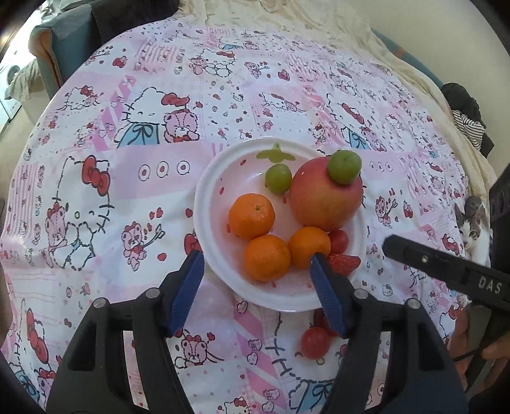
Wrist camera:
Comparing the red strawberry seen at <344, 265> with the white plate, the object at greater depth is the white plate.
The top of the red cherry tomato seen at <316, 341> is 1.8 centimetres above the work surface.
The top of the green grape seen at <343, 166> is 7.5 centimetres above the work surface.
